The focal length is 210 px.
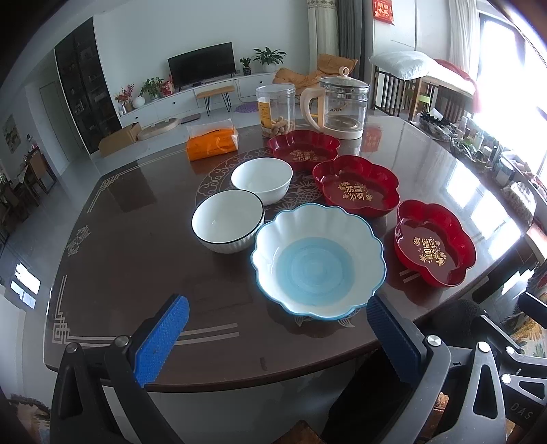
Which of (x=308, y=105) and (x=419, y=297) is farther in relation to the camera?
(x=308, y=105)

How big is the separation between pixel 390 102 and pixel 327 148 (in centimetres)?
219.8

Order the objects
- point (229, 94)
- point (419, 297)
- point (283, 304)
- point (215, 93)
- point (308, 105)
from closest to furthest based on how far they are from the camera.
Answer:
point (283, 304) < point (419, 297) < point (308, 105) < point (215, 93) < point (229, 94)

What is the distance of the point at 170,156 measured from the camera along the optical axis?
58.5 cm

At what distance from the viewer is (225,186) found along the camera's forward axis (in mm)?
449

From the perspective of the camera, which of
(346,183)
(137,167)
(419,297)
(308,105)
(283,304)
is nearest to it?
(283,304)

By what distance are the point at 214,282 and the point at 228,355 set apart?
11.3 centimetres

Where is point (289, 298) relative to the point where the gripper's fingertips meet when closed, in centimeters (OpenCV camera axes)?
(1.7, 5.0, 14.1)

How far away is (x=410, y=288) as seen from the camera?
0.270 meters

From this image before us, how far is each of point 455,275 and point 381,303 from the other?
29.7cm

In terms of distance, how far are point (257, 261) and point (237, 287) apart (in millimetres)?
63

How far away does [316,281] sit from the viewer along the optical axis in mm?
284

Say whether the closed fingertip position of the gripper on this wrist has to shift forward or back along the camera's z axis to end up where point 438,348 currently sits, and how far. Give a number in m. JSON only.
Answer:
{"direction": "back", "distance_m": 0.075}

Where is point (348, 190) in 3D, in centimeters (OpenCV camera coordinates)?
(14.7, -9.0, 40.5)

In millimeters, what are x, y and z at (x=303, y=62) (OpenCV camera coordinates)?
(376, -2401, 2187)

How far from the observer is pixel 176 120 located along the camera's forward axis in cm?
216.0

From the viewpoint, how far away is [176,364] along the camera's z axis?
0.224 meters

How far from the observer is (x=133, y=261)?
337 mm

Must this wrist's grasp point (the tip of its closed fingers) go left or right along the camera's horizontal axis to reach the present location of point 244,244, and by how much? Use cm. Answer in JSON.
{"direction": "left", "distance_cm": 4.4}

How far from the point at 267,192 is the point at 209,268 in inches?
6.09

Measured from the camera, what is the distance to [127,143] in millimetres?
2056

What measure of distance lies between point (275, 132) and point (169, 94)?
2.590 metres

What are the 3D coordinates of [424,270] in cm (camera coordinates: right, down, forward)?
(21.7, 5.2, 25.1)

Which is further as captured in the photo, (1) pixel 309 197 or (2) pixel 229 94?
(2) pixel 229 94

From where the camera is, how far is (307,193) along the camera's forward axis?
414mm

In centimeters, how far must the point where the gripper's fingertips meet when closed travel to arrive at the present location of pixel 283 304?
10.4

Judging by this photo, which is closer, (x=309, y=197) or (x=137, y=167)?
(x=309, y=197)
